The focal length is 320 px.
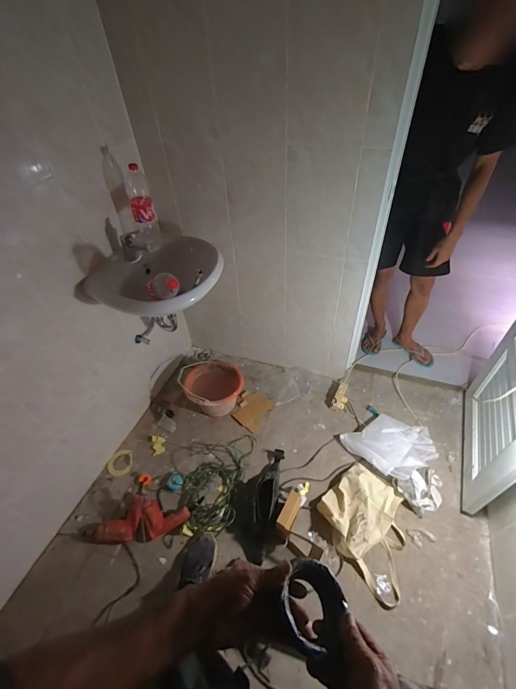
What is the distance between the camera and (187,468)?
1.454 metres

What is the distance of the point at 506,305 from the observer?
2.070 meters

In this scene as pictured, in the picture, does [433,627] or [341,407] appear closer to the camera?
[433,627]

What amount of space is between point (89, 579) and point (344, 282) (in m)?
1.546

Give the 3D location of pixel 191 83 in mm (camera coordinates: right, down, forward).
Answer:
(-232, -912, 1113)

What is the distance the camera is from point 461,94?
40.80 inches

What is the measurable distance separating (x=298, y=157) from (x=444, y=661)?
1683mm

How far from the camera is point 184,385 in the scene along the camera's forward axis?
5.267 feet

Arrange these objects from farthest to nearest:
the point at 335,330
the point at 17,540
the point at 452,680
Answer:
the point at 335,330 → the point at 17,540 → the point at 452,680

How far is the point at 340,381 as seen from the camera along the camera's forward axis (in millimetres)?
1755

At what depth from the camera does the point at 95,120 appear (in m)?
1.095

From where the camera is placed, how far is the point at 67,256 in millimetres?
1078

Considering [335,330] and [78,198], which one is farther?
[335,330]

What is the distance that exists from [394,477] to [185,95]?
167.9 cm

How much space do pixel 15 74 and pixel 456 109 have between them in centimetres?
134.0

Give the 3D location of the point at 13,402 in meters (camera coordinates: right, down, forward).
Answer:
(-0.771, 0.182, 1.004)

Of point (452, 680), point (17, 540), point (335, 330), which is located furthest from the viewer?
point (335, 330)

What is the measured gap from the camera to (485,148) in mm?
1088

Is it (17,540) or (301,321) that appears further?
(301,321)

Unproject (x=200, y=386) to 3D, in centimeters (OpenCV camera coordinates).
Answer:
(-29.7, 21.6, 165.2)

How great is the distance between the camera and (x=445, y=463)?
55.69 inches

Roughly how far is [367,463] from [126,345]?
48.08 inches

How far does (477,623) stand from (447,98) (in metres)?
1.736
